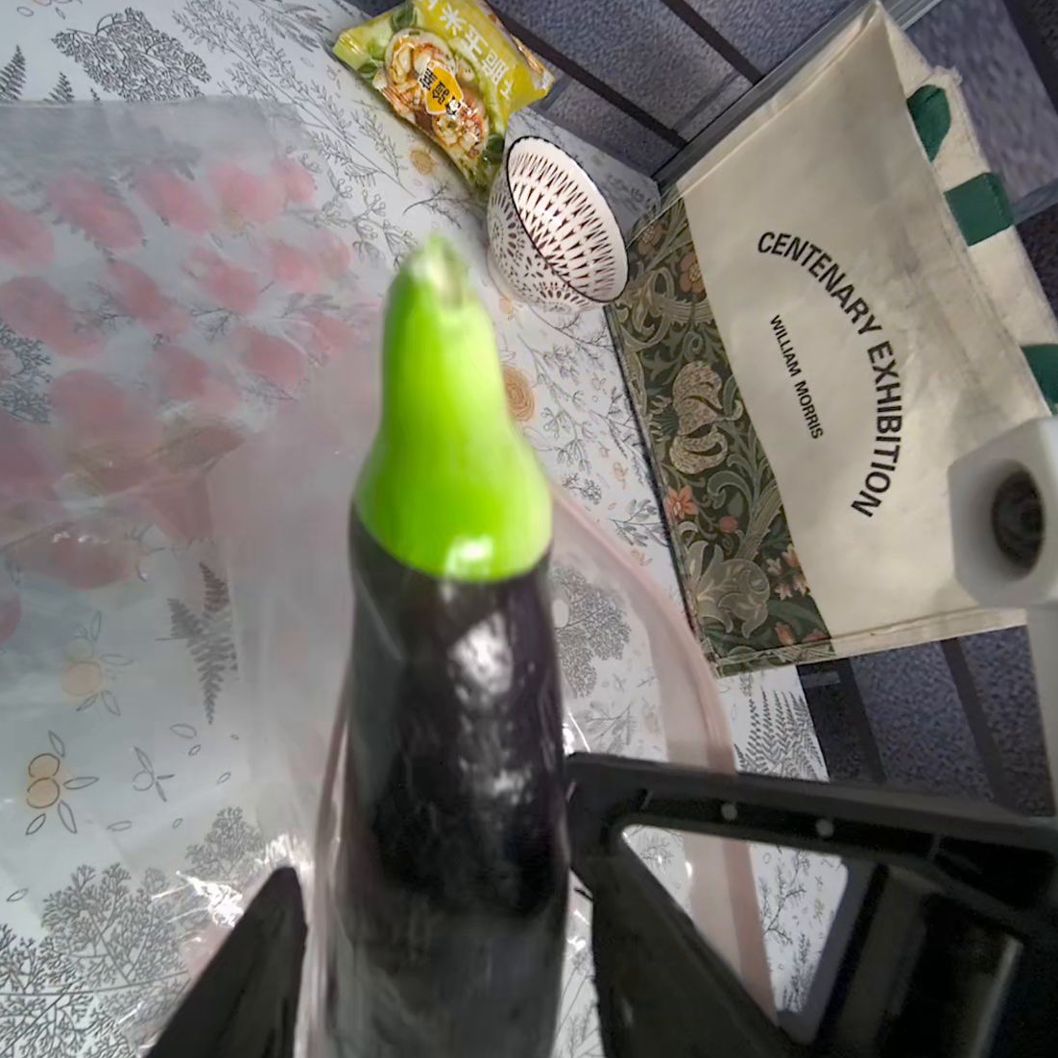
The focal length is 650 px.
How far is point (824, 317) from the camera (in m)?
0.401
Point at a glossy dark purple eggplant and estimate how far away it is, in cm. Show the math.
Position in the image: (459, 711)
Edge pixels: (349, 672), (560, 679)
Apparent size = √((560 − 349)² + (679 − 672)²) = 211 px
Physical size ≈ 2.4 cm
Depth = focal length × physical size / apparent size = 650 × 2.4 / 211 = 7.4 cm
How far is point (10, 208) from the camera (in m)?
0.266
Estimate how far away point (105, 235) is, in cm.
28.8
